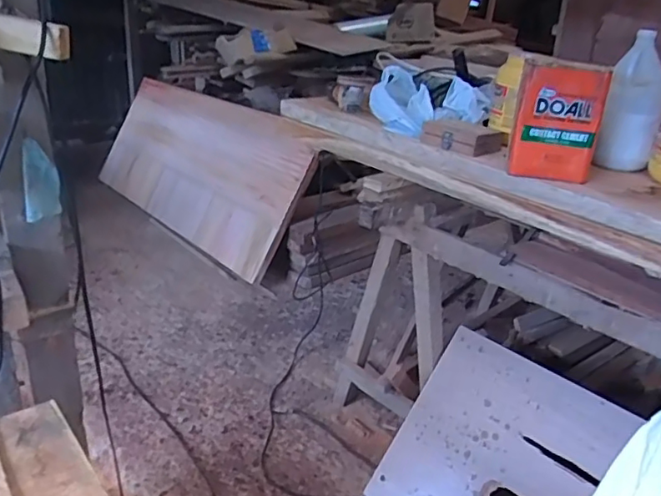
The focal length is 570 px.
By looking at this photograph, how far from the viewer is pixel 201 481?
1608 mm

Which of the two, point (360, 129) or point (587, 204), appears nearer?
point (587, 204)

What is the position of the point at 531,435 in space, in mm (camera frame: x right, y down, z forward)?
(507, 473, 1413)

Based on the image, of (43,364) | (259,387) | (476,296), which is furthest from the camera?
(476,296)

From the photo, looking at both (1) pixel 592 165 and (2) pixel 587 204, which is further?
(1) pixel 592 165

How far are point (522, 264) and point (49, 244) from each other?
100.4 centimetres

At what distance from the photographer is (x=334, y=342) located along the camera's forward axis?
91.46 inches

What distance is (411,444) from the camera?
1.561 m

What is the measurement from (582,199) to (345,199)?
1900 mm

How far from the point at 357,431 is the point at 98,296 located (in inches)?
56.72

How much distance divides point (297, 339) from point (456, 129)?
125.4 centimetres

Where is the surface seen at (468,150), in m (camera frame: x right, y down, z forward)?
(0.327, -0.230, 1.329)

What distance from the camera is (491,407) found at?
4.897ft

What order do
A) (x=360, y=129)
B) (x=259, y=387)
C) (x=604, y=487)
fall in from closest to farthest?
(x=604, y=487) → (x=360, y=129) → (x=259, y=387)

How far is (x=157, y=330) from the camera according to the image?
2350 millimetres

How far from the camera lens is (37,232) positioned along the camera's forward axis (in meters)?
1.008

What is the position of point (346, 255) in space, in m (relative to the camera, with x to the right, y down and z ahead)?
(0.080, 0.034, 2.734)

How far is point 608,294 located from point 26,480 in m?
1.103

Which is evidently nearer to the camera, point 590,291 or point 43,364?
point 43,364

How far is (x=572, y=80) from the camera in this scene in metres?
1.082

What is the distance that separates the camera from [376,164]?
154.1 cm

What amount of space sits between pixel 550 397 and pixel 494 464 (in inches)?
8.82

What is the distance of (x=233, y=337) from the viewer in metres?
2.332
